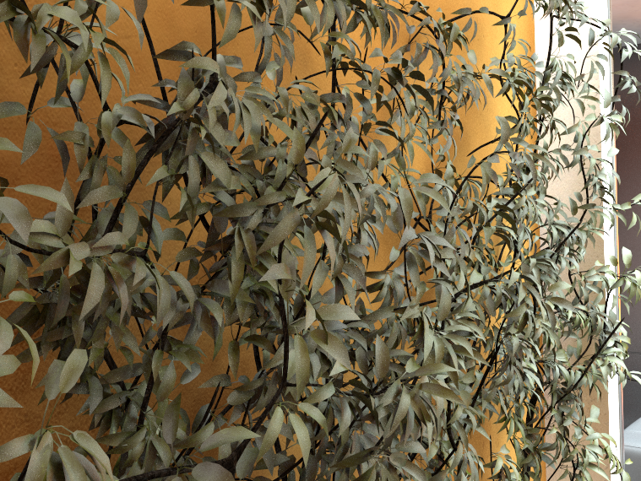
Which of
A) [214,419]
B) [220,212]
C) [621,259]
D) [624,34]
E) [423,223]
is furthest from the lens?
[621,259]

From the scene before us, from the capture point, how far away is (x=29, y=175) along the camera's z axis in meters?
1.28

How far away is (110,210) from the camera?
118 cm

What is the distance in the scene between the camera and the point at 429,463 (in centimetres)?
184

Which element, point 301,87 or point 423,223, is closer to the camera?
point 301,87

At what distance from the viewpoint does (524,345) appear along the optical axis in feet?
5.71

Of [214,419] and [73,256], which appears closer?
[73,256]

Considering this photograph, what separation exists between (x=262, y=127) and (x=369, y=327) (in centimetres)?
50

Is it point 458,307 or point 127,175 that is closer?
point 127,175

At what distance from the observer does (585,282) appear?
8.43ft

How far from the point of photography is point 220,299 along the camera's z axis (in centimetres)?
126

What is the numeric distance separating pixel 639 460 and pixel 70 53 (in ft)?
9.61

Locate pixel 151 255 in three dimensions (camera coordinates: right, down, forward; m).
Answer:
(-0.33, 0.03, 1.48)

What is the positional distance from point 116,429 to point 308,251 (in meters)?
0.44

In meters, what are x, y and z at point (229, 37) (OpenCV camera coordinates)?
(-0.14, -0.32, 1.17)

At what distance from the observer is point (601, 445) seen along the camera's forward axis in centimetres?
258

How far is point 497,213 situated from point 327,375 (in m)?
0.66

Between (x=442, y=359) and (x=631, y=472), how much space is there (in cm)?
226

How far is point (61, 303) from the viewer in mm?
965

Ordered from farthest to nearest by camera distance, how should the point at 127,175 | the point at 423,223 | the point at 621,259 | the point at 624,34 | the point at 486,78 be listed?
the point at 621,259 → the point at 624,34 → the point at 423,223 → the point at 486,78 → the point at 127,175

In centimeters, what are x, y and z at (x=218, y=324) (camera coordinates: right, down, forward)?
(-17, 14, 127)

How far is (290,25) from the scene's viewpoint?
140 cm

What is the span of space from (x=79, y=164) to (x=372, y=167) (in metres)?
0.57
